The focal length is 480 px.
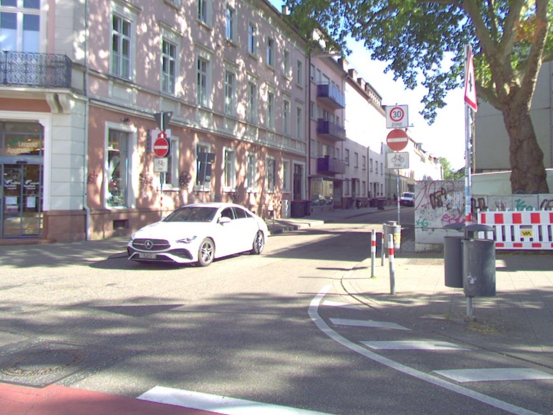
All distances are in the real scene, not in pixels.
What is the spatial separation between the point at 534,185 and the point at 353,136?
29.4 m

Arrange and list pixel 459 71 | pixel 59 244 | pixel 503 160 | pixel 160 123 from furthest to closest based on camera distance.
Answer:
pixel 503 160
pixel 459 71
pixel 160 123
pixel 59 244

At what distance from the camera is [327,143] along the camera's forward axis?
38911 millimetres

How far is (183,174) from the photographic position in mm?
19780

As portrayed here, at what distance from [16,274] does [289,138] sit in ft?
72.7

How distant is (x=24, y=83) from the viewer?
1421 cm

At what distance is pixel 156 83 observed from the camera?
18.1 metres

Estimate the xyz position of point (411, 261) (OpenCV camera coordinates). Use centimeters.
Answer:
(308, 118, 1089)

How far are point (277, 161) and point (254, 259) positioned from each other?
16.9 metres

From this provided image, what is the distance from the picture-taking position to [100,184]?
15522 mm

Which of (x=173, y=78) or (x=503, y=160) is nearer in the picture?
(x=173, y=78)

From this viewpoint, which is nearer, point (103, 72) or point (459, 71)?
point (103, 72)

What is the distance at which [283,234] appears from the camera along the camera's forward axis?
22.1 meters

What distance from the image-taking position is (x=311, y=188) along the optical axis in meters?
35.1

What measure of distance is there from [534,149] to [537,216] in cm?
890

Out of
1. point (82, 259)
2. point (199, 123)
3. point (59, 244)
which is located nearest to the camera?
point (82, 259)

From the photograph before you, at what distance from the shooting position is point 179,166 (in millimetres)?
19608

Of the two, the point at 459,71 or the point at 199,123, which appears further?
the point at 459,71

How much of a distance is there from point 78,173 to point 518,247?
12.3 m

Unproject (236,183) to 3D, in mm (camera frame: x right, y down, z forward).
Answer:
(-1976, -1163, 24188)

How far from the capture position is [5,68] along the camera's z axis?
1329 cm

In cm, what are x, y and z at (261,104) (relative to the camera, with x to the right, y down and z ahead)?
(-86, -564, 2680)

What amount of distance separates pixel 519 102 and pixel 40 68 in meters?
17.1
